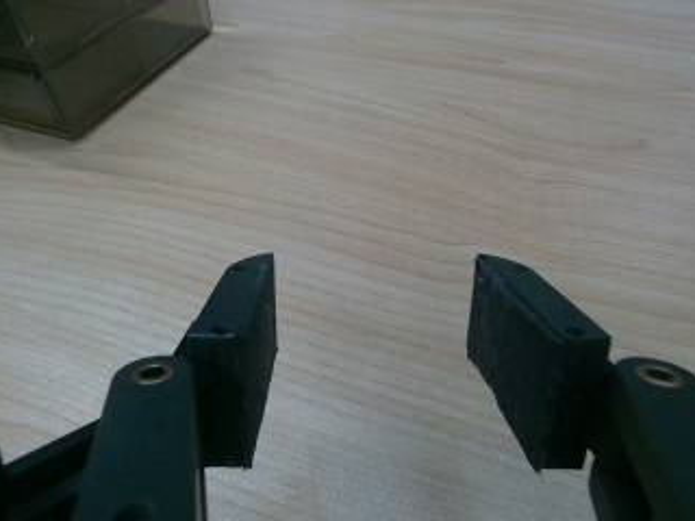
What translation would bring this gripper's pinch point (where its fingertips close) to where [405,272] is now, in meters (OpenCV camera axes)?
(0.016, -0.002, 0.062)

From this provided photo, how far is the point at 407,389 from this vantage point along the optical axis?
0.14 m

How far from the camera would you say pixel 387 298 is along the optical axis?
16.7cm

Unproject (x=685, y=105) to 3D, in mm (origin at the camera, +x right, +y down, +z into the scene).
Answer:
(174, -80, 247)

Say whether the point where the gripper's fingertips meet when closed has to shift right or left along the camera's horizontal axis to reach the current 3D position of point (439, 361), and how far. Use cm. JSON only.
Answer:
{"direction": "right", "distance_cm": 2.4}

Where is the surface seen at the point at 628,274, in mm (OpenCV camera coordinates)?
(102, 5, 174)

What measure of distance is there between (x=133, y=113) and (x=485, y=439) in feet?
0.74

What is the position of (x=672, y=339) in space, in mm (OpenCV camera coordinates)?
(106, 26, 156)

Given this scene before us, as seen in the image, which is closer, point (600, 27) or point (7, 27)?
point (7, 27)

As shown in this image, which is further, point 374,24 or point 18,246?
point 374,24

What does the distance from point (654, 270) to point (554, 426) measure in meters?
0.13

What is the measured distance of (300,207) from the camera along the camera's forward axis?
197 mm

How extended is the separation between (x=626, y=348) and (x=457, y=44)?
0.705ft

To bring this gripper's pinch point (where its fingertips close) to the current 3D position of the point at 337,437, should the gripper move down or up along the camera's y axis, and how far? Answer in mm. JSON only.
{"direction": "down", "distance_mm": 44}

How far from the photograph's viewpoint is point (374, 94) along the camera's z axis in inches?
10.04

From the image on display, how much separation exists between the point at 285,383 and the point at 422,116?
15.8 cm

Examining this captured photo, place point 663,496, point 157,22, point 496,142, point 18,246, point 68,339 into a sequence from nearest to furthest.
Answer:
1. point 663,496
2. point 68,339
3. point 18,246
4. point 496,142
5. point 157,22

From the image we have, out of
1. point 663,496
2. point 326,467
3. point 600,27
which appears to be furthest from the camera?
point 600,27

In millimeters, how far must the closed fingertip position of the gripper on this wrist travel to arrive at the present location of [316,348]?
49

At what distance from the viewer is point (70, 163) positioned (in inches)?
8.55

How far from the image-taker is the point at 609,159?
0.714ft

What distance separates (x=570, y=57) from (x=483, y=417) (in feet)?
0.78

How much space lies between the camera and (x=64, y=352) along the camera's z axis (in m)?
0.15

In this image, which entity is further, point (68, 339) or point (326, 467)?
point (68, 339)

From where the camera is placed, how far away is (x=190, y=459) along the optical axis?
5.1 cm

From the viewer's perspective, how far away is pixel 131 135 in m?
0.23

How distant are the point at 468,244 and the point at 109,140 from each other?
0.585 ft
